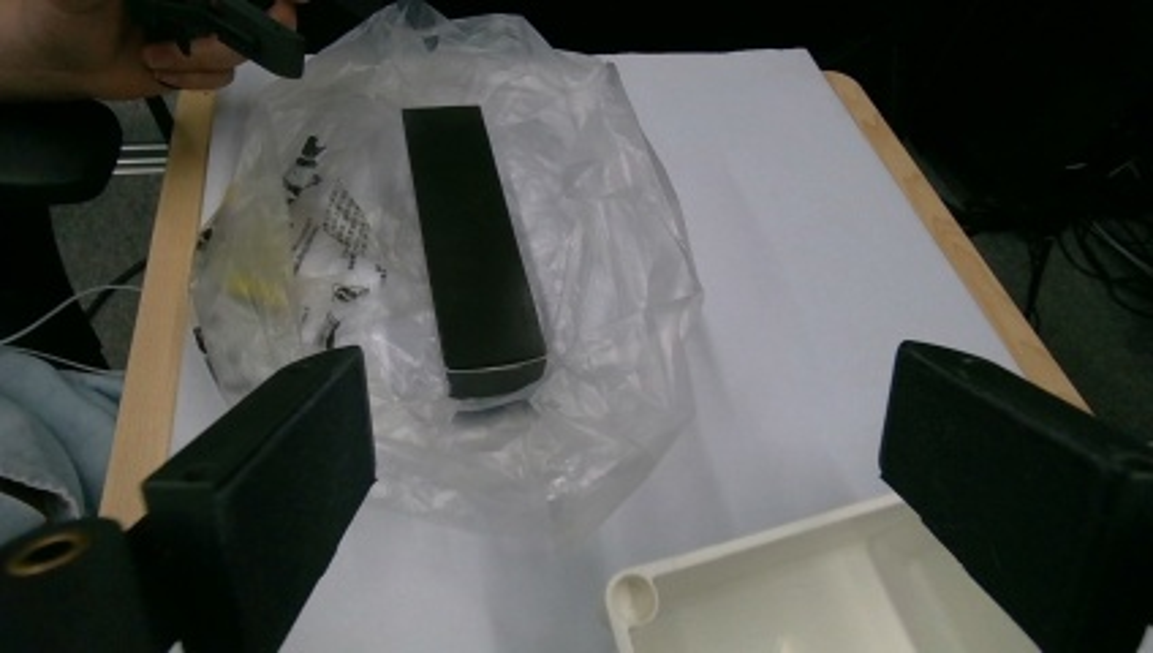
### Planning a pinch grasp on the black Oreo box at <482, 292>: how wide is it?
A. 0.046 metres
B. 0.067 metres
A.

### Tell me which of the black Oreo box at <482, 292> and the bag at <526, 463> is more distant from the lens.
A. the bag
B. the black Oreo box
B.

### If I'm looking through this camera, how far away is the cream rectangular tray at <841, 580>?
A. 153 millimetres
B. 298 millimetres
B.

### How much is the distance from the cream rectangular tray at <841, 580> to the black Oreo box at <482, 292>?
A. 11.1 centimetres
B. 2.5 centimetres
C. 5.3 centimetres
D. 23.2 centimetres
D.

